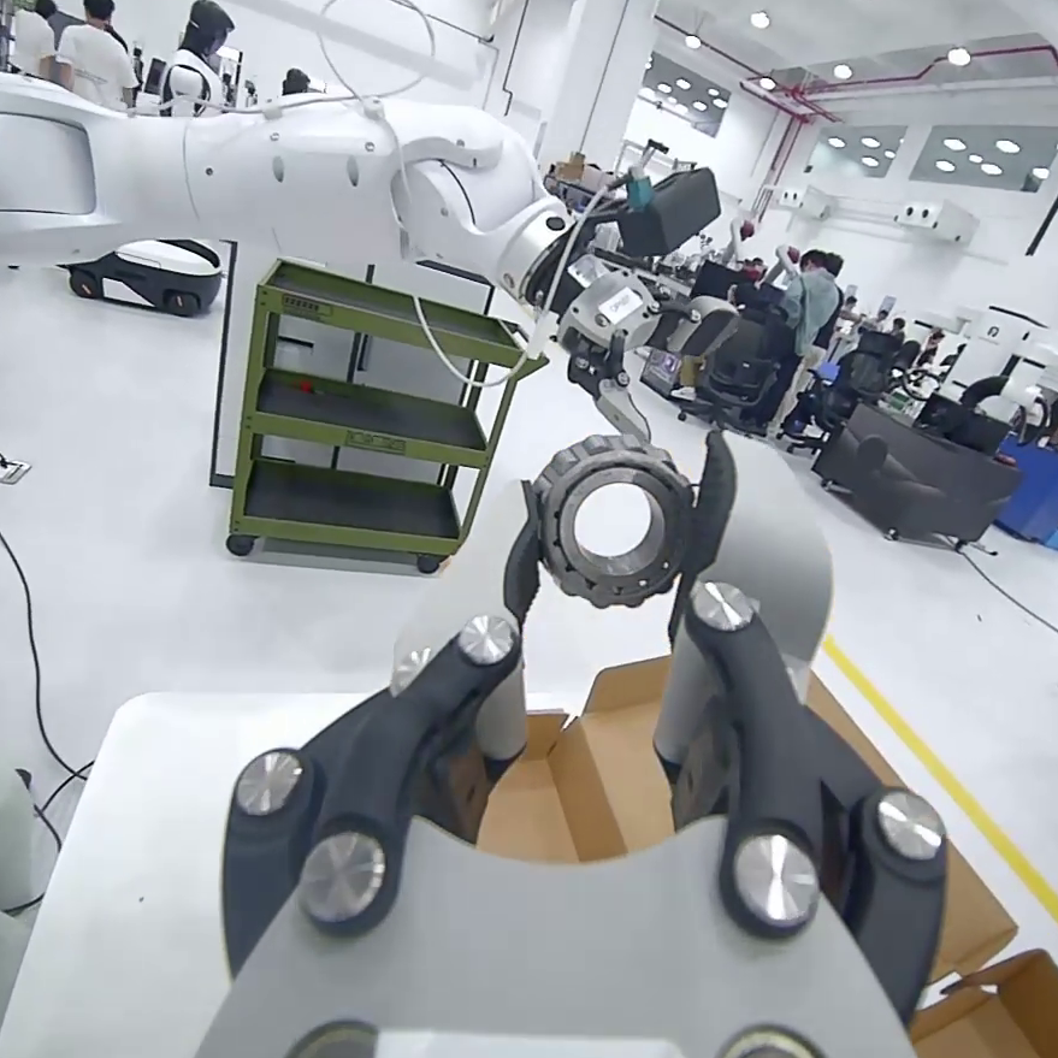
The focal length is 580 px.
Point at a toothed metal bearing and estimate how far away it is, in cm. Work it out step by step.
Position in the image: (628, 579)
Edges: (611, 436), (617, 606)
Apparent size = sqrt((617 - 611)^2 + (606 - 436)^2) = 170 px
True size ≈ 3.6 cm
Distance = focal length * true size / apparent size = 580 * 3.6 / 170 = 12.3 cm
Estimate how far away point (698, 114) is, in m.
5.795
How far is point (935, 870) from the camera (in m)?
0.060
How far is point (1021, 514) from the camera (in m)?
3.977
